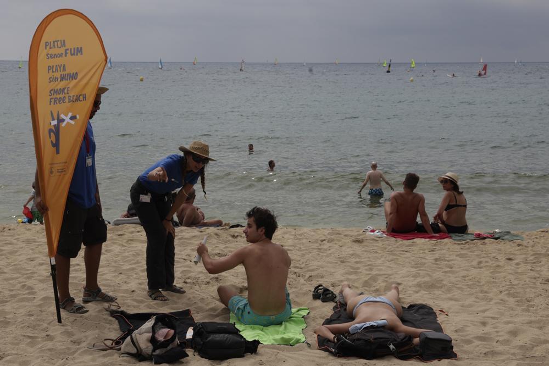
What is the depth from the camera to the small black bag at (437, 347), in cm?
441.8
